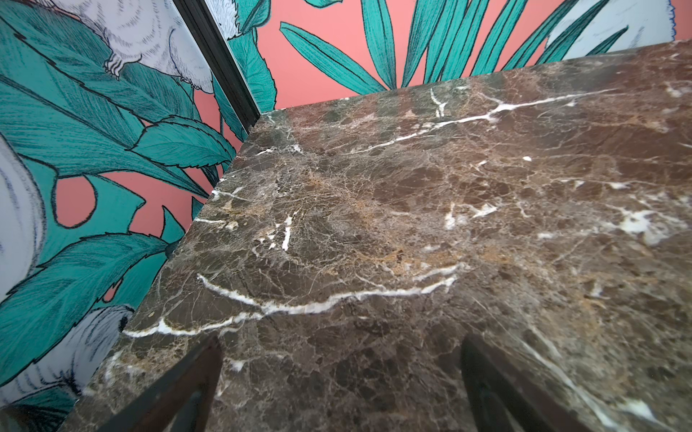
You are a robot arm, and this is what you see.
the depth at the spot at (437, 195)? Roughly 22.2 centimetres from the viewpoint.
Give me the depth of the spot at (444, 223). I'd estimate 20.2 centimetres.
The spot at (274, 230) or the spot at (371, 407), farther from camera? The spot at (274, 230) is the farther one.
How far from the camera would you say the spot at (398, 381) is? Its depth is about 14.4 centimetres.
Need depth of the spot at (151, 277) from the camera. 30.4 centimetres or so.
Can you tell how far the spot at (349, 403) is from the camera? Maybe 14.3 centimetres.
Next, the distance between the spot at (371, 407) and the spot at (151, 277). Approximately 30.2 centimetres.
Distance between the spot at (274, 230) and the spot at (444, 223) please It comes to 15.9 centimetres.
